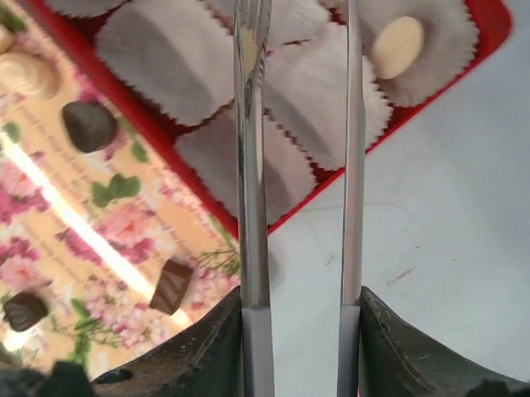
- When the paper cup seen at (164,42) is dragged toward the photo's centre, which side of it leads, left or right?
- right
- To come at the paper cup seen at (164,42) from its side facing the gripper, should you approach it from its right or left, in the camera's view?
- right
